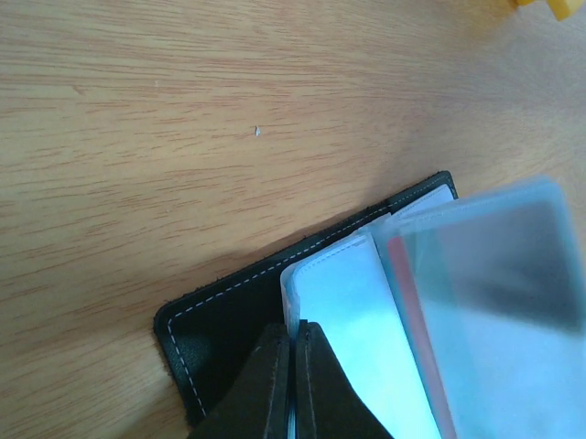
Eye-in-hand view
depth check: point (398, 25) vs point (299, 38), which is farther
Answer in JSON.

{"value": "point (398, 25)"}

What is the depth value of point (88, 388)? In inches, please. No need to be exact. Answer in JSON.

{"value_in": 3}

Does point (542, 31) lie farther from the camera than point (39, 348)? Answer in JSON.

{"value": true}

